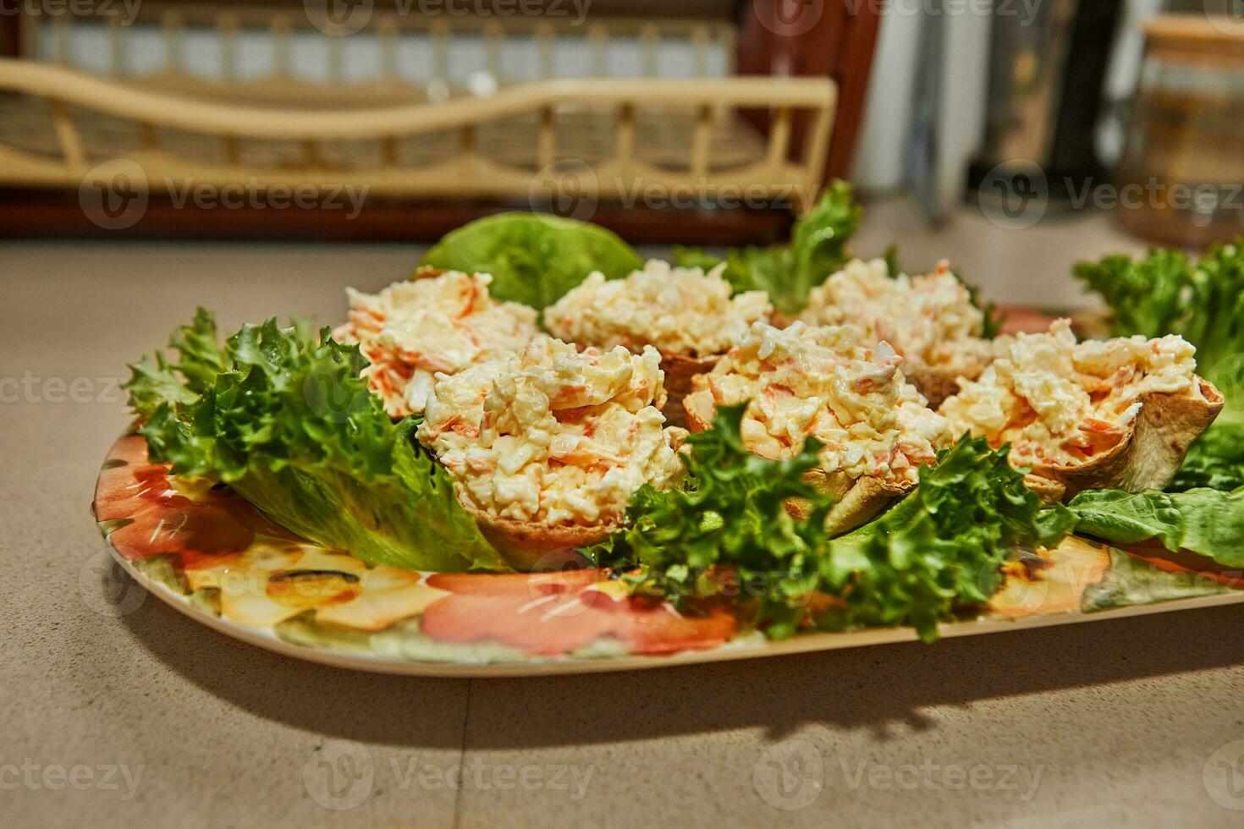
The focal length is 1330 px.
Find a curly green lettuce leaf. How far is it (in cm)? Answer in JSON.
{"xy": [823, 567], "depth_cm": 26.7}
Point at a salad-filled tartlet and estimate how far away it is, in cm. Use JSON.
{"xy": [1090, 409], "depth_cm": 32.2}
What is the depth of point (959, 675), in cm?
29.3
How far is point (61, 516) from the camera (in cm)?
35.2
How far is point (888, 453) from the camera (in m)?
0.301
